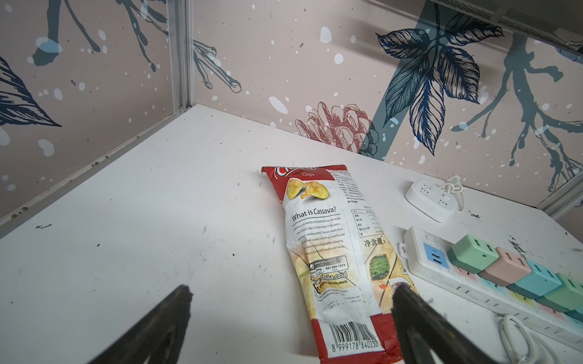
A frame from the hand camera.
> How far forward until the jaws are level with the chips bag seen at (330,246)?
5.6 inches.
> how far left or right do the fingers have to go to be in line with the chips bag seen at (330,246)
2.2 inches right.
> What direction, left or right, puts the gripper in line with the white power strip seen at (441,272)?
Right.
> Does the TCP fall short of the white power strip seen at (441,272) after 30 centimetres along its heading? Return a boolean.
False
